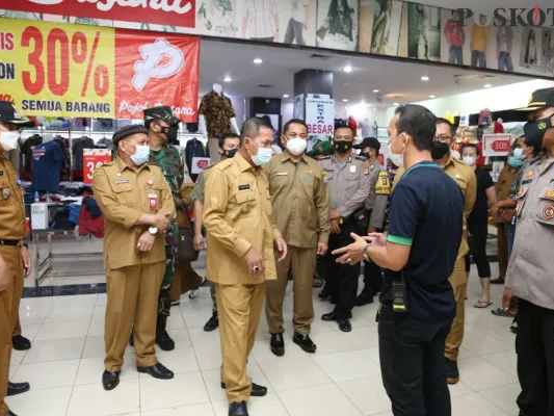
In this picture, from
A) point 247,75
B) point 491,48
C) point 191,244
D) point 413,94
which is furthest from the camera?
point 413,94

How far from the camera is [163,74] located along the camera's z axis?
13.7 ft

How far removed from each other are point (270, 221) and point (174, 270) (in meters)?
1.20

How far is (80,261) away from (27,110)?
2552 millimetres

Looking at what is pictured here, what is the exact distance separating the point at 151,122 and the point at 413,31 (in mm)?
3679

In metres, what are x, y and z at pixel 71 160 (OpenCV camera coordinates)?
(-3.66, -0.84, 7.46)

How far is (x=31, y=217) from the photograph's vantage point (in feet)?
14.9

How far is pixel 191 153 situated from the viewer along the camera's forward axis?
312 inches

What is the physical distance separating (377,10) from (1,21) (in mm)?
3909

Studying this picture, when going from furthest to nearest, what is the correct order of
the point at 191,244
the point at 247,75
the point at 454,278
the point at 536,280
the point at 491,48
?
1. the point at 247,75
2. the point at 491,48
3. the point at 191,244
4. the point at 454,278
5. the point at 536,280

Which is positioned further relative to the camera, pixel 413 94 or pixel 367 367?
pixel 413 94

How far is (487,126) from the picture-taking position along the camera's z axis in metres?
6.95

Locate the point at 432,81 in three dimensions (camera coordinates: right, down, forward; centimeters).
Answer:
(342, -277, 926)

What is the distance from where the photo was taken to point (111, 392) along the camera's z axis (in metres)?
2.64

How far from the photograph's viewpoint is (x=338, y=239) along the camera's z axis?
3972mm

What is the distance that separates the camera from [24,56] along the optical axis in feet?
12.4

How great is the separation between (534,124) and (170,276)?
259 centimetres

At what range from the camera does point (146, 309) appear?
279 cm

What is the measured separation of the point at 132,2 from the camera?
4042 mm

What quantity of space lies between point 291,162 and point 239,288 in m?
1.28

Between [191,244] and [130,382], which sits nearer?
[130,382]

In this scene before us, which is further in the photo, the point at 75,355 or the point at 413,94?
the point at 413,94

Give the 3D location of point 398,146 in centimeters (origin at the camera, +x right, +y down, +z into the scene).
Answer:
(50, -26, 175)
